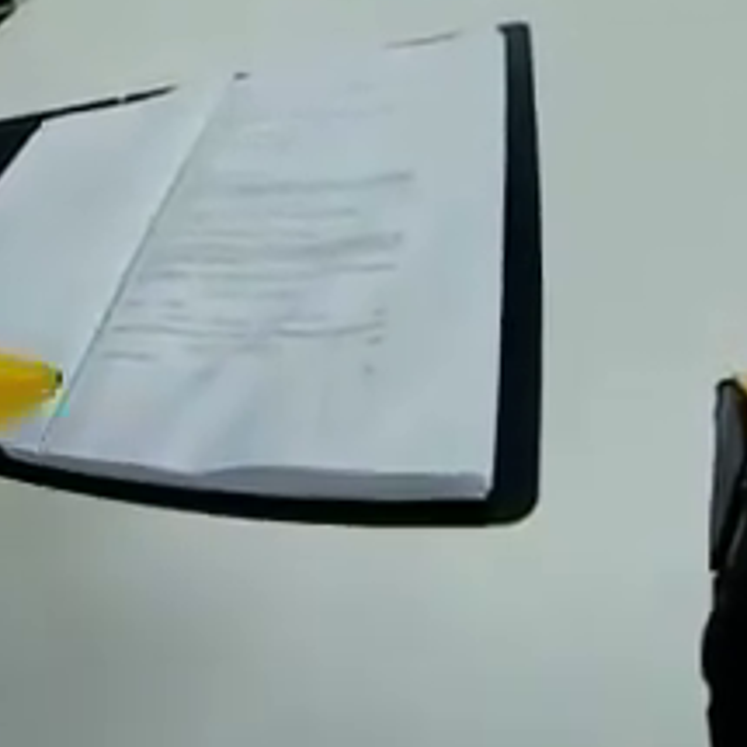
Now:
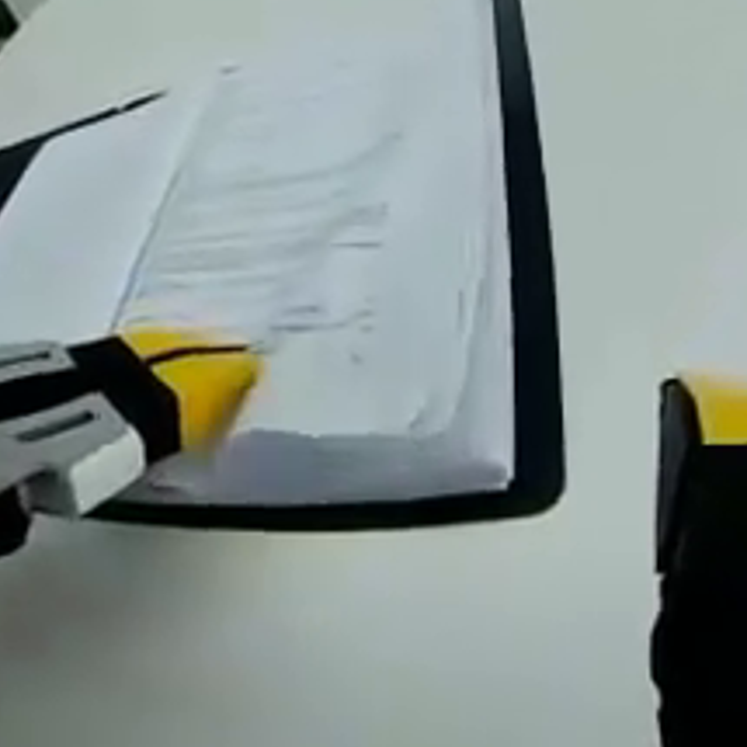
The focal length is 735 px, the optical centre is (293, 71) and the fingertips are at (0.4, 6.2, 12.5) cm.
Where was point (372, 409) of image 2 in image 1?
[368, 416]
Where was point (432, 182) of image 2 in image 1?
[441, 209]
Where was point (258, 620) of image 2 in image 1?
[243, 604]
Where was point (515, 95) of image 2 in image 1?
[520, 137]
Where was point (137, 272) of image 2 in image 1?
[137, 259]
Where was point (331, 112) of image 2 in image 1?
[343, 130]
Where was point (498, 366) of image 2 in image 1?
[486, 385]
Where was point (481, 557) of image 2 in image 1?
[461, 560]
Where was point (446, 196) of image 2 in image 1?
[454, 225]
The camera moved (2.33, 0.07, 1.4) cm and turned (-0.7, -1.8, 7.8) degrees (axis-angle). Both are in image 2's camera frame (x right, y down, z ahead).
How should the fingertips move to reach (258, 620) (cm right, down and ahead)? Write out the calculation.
Match in image 1: (243, 604)
Lens distortion: too large to triangulate
Estimated depth ~ 18.4 cm
Right of the camera ~ -1.1 cm
Down from the camera ~ 17.3 cm
From the fingertips = (right, down, depth) - fingertips = (-1.1, 17.3, 18.4) - (0.4, 6.2, 12.5) = (-1.5, 11.1, 5.9) cm
Between the fingers? no
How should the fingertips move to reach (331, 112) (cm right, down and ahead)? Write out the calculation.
Match in image 1: (343, 130)
Lens distortion: small
With the camera's turn undone = (343, 130) rotated by (0.7, 1.8, -7.8) degrees = (373, 112)
Disparity in x = 373 - 331 = 42 px
Pixels from centre = 373 - 293 = 80 px
Depth = (focal length * move right - pixels from centre * move ahead) / disparity = (735 * 2.33 - 80 * 1.4) / 42 = (1712.55 - 112) / 42 = 1600.55 / 42 = 38.1 cm
Right of the camera = (x - centre x) * depth / focal length = (331 - 293) * 38.1 / 735 = 2.0 cm
Down from the camera = (y - centre y) * depth / focal length = (112 - 71) * 38.1 / 735 = 2.1 cm
From the fingertips = (right, down, depth) - fingertips = (2.0, 2.1, 38.1) - (0.4, 6.2, 12.5) = (1.6, -4.1, 25.6) cm
Between the fingers? no
